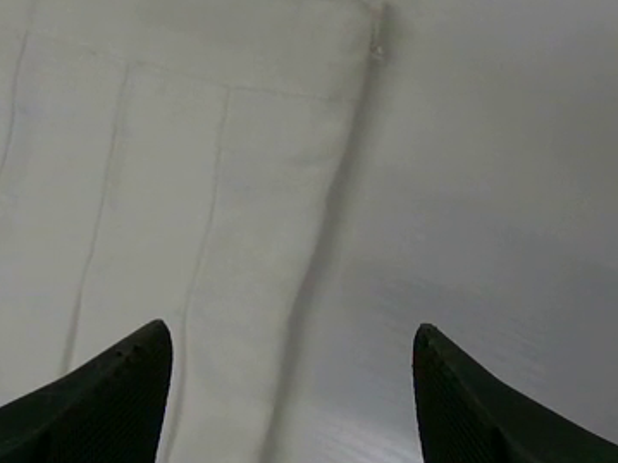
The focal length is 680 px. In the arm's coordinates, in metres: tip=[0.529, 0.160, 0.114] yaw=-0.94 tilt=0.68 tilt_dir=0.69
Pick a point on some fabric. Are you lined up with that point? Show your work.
Fabric: at (35, 141)
Going straight down, the gripper lands at: (313, 254)
Gap right in the picture ≈ -0.097 m
Gap up in the picture ≈ 0.040 m
Picture right, in the arm's axes = (cos(yaw), sin(yaw)) = (cos(-0.94), sin(-0.94)) = (0.590, -0.808)
Picture up, in the arm's axes = (-sin(yaw), cos(yaw)) = (0.808, 0.590)
Move = gap right × picture right + gap up × picture up = -0.097 × (0.590, -0.808) + 0.040 × (0.808, 0.590) = (-0.025, 0.102) m
Goal = tip + move = (0.529, 0.160) + (-0.025, 0.102) = (0.504, 0.262) m
Distance to move = √((-0.025)² + 0.102²) = 0.105 m
Lined up (within 0.02 m)? 0.105 ≥ 0.02, so no
